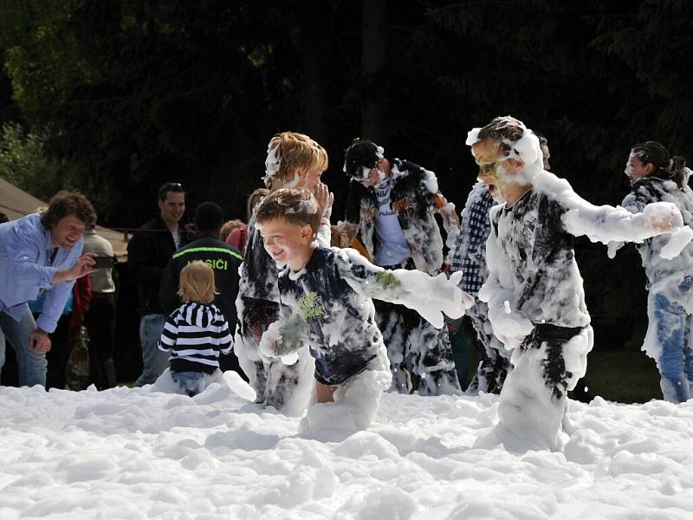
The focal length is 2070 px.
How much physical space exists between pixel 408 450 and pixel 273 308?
2849 mm

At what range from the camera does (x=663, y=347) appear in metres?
14.5

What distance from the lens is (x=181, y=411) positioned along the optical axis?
1172 cm

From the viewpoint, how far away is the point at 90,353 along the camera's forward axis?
61.6 feet

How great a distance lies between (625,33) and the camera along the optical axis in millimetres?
21380

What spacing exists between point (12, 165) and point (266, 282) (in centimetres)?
4737

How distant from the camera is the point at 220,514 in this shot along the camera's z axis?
7104 mm

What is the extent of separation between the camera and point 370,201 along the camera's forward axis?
1540 cm

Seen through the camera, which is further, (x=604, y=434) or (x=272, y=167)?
(x=272, y=167)

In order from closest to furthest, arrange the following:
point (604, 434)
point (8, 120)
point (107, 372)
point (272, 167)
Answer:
point (604, 434) < point (272, 167) < point (107, 372) < point (8, 120)

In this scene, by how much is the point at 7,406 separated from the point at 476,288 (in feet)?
12.0

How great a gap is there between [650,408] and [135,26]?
2271 centimetres

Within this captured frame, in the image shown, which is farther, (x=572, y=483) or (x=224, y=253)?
(x=224, y=253)

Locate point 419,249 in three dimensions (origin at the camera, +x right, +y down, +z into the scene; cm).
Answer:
(54, -8, 1520)

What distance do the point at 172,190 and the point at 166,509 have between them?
1077cm

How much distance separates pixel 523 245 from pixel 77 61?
128ft

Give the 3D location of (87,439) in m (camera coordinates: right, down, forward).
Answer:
(-1.25, 0.87, 9.98)

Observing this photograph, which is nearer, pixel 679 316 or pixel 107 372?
pixel 679 316

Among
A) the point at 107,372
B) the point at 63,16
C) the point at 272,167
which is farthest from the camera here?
the point at 63,16

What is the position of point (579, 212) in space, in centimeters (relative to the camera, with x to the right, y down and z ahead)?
(108, -22, 955)

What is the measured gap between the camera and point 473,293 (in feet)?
48.1

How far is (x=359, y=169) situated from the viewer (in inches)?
600

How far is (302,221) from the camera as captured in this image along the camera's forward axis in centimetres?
1004
